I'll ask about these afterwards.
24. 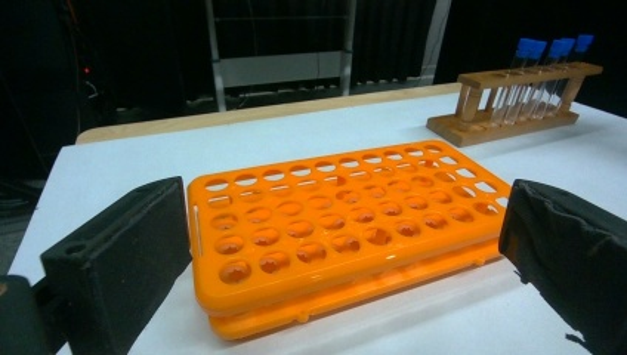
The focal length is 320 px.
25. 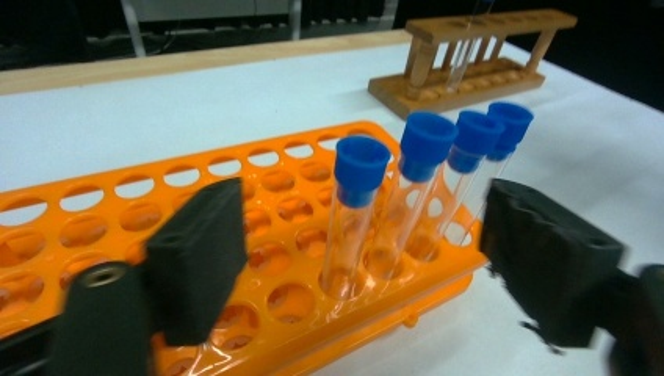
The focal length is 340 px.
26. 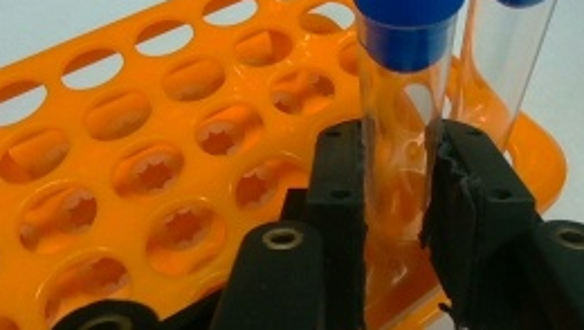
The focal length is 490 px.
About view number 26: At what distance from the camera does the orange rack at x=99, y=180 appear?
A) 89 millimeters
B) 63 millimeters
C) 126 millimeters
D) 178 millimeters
C

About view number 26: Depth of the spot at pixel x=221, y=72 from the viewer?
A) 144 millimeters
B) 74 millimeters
A

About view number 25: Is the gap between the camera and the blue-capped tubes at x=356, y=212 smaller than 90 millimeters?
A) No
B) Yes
A

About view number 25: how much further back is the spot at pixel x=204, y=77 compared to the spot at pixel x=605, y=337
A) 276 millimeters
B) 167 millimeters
B

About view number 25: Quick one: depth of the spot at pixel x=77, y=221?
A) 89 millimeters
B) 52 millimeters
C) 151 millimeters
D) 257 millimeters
C

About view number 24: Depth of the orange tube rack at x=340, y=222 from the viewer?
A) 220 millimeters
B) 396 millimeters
A

